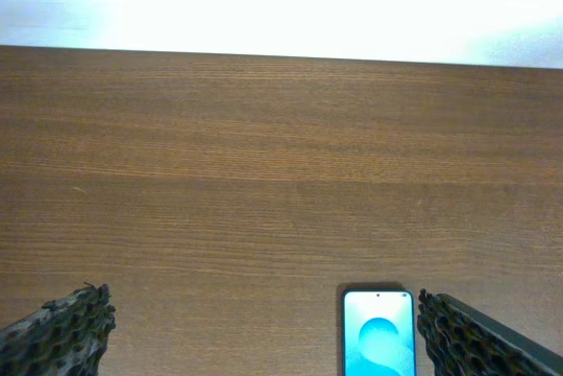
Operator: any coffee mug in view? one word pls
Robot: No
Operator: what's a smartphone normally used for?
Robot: It's used for calls, messages, apps and browsing the internet.
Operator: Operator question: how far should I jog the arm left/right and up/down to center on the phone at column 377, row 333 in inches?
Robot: right 4.3 / down 8.6
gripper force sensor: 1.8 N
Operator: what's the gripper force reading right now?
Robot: 1.8 N
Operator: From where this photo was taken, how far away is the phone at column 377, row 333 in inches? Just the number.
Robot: 13.8
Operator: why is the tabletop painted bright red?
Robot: It isn't red, it's a brown wood-grain surface.
